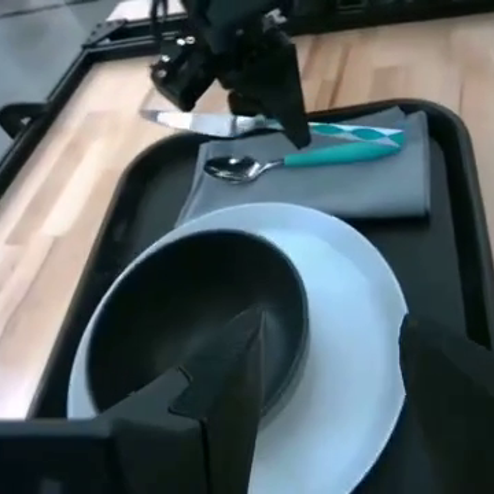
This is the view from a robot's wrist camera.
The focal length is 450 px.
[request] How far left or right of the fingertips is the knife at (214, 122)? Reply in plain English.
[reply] Measured left/right from the fingertips, the knife at (214, 122) sits 9.5 cm to the left.
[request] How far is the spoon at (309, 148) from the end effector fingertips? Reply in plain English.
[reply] Distance from the fingertips to the spoon at (309, 148): 34.4 cm.
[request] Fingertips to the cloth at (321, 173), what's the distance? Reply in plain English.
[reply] Straight-line range from the fingertips to the cloth at (321, 173): 32.3 cm.
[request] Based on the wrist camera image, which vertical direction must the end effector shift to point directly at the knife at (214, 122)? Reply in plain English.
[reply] Seen from the hand camera, aiming at the knife at (214, 122) calls for a shift up.
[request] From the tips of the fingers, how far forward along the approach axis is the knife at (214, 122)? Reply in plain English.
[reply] The knife at (214, 122) lies ahead of the gripper tips, along the gripper axis, by 39.9 cm.
